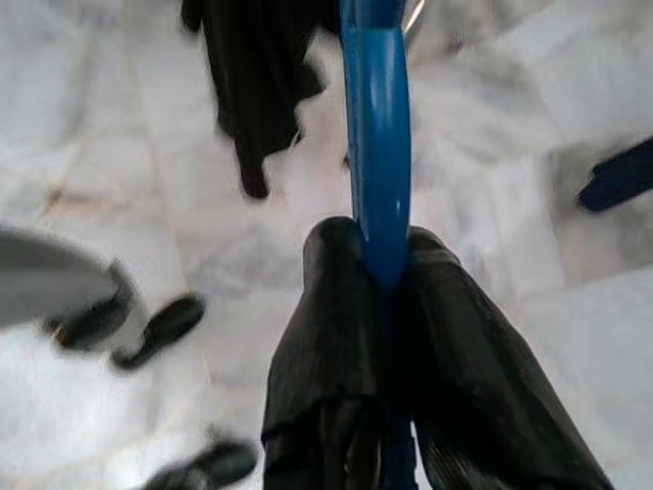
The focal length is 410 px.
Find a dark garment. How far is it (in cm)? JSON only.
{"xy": [622, 178], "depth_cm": 81.5}
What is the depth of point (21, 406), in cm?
77.7
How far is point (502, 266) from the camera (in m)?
0.882
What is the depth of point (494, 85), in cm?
101.5
